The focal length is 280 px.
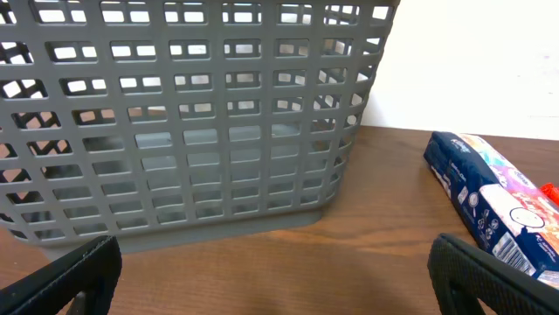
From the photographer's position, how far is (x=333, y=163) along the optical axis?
0.267 meters

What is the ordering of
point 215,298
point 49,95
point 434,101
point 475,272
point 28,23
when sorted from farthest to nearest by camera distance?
1. point 434,101
2. point 215,298
3. point 49,95
4. point 28,23
5. point 475,272

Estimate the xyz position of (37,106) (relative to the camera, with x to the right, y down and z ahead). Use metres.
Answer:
(-0.158, -0.033, 0.185)

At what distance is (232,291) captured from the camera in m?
0.263

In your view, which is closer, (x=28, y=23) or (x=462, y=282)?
(x=462, y=282)

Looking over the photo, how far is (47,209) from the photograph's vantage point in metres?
0.237

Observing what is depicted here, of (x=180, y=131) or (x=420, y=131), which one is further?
(x=420, y=131)

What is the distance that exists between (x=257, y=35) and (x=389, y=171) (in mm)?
342

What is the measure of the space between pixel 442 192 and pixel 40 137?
46.7 cm

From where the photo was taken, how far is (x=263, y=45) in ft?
0.652

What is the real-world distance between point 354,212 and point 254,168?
0.540 feet

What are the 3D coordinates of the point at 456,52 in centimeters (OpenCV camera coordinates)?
(33.2, -19.1, 51.9)

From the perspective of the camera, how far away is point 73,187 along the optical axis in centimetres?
24.0

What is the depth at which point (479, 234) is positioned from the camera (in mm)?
320

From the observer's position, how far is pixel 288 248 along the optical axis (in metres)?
0.311

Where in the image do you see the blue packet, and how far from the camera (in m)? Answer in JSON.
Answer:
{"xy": [489, 197], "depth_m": 0.314}

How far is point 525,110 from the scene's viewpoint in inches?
21.78

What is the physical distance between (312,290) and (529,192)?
27.0cm
